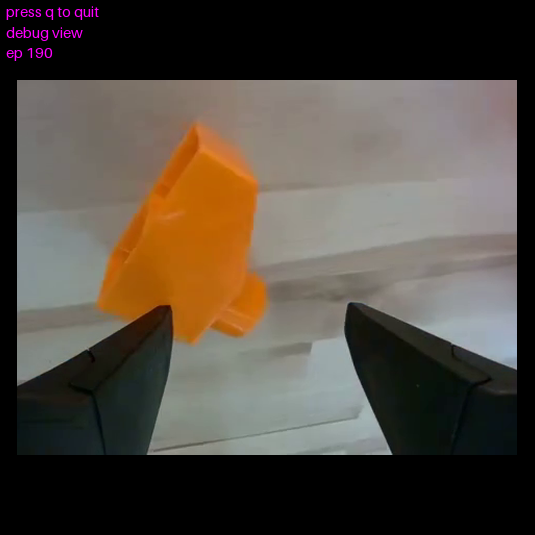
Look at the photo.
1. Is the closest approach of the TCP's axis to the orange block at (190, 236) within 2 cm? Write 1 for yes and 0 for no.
0
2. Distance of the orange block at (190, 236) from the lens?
Close to 10.4 cm.
